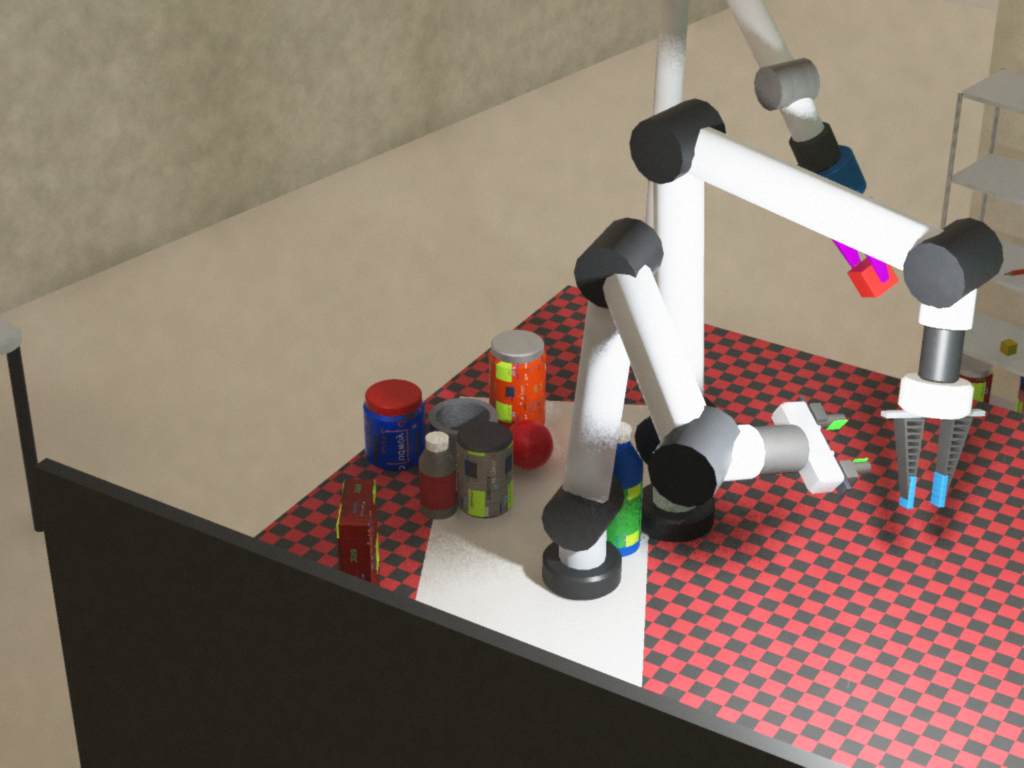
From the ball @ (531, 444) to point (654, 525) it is 0.2 m.
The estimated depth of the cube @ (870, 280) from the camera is 2.4 m.
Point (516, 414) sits 2.6 m from the camera.
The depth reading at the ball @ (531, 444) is 2.5 m.
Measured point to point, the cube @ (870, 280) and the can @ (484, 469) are 0.5 m apart.
